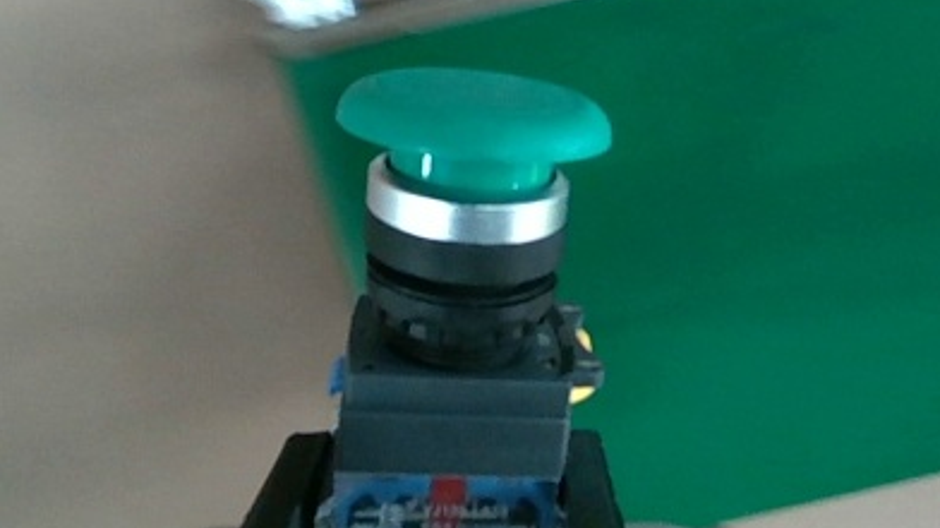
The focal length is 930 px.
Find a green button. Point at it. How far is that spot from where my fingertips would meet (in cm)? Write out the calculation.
Where the fingertips would meet: at (445, 484), depth ≈ 16.4 cm
Green button: at (473, 135), depth ≈ 12.9 cm
Ahead = object depth − fingertip depth = 12.9 − 16.4 = -3.5 cm
Right of the fingertips ≈ 0.6 cm
Down from the fingertips ≈ -6.2 cm
Total distance = √(ahead² + right² + down²) = √((-3.5)² + 0.6² + (-6.2)²) = 7.1 cm
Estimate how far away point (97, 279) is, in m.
0.292
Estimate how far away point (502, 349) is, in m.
0.136
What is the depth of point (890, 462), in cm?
24.1
